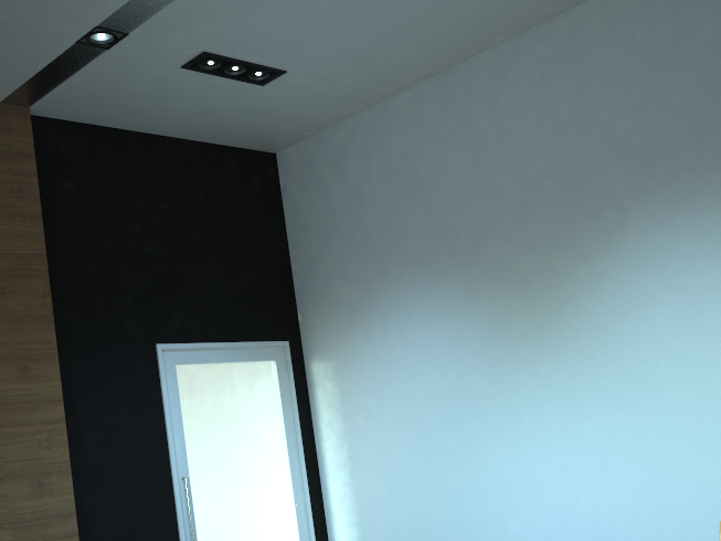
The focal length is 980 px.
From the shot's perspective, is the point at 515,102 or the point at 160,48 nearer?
the point at 160,48

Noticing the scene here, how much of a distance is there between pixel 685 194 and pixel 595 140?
699 mm

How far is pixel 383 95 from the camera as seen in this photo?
7.16 meters

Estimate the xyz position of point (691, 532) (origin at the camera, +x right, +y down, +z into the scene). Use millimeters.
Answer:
(1887, 1488, 5386)

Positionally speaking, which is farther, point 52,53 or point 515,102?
point 515,102

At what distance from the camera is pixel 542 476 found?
6.13 meters

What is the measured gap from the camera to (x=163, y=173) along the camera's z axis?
729 centimetres

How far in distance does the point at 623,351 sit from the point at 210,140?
141 inches

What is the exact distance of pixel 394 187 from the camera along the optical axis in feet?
23.5

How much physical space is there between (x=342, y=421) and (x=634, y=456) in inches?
98.9

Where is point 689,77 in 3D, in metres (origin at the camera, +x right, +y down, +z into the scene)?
(1.85, -1.08, 5.55)

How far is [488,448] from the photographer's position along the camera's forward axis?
21.2 feet

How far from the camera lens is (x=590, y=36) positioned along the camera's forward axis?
6.03 metres

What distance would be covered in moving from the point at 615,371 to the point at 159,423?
311cm

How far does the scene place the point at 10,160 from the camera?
637cm

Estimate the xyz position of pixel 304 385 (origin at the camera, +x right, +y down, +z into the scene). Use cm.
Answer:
(-45, 92, 774)

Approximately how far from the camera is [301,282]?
7845 millimetres

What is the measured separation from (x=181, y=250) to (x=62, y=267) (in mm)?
963

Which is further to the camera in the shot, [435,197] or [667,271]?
[435,197]

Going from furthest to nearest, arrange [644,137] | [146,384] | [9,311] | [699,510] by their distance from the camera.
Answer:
[146,384], [9,311], [644,137], [699,510]

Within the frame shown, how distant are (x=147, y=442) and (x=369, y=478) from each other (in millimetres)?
1672

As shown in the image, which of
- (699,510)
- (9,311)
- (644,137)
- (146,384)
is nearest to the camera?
(699,510)

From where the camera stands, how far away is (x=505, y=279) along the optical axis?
21.0ft
